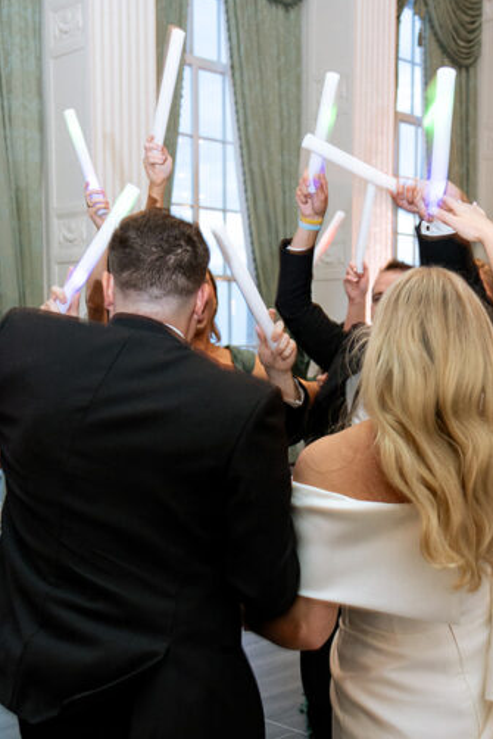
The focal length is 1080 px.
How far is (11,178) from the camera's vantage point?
23.2 ft

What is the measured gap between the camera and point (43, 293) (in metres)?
7.24

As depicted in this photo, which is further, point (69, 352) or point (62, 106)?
point (62, 106)

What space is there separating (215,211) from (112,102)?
1868mm

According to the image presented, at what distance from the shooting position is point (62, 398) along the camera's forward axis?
1455mm

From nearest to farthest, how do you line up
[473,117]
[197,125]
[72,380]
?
1. [72,380]
2. [197,125]
3. [473,117]

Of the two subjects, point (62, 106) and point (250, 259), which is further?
point (250, 259)

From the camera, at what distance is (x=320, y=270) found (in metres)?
9.10

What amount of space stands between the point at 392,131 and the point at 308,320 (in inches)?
253

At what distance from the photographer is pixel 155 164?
2.91m

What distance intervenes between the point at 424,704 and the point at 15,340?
814 millimetres

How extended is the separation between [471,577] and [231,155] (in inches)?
307

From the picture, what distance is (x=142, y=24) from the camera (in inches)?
290

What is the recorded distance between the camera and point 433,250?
2.41m

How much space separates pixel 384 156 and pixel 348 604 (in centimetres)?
791

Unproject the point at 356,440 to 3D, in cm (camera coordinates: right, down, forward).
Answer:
(16, 11, 159)

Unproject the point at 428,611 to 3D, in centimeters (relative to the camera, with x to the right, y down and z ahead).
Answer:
(27, 36, 157)

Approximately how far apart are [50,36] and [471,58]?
4.92 metres

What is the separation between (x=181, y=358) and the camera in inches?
56.7

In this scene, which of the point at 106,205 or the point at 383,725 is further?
the point at 106,205

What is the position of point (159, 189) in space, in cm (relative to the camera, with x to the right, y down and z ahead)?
(-23, -46, 293)

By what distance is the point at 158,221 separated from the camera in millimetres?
1563

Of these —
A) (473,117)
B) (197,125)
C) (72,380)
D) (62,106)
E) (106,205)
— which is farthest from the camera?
(473,117)
